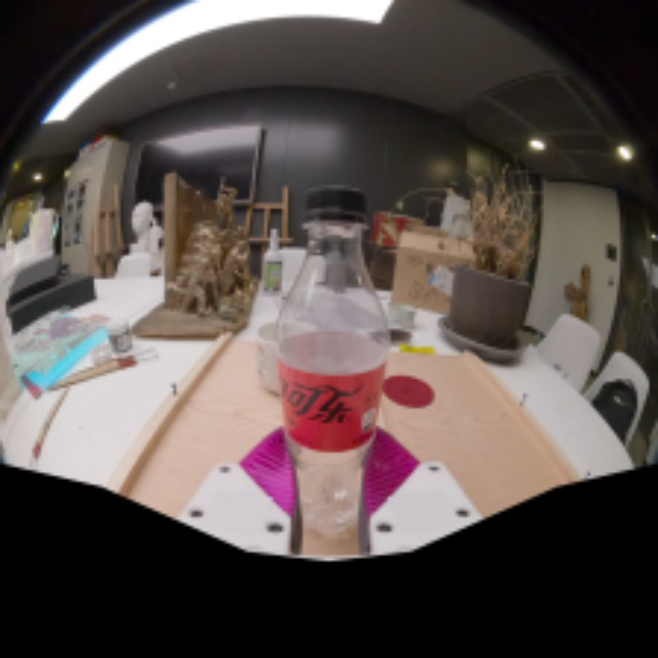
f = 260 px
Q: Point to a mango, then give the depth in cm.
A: no mango in this image
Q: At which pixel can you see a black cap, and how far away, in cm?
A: (339,210), 9.1 cm
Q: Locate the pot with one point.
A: (489,304)
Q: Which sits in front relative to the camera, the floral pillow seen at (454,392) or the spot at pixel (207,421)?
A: no floral pillow in view
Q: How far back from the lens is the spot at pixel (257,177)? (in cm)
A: 207.2 cm
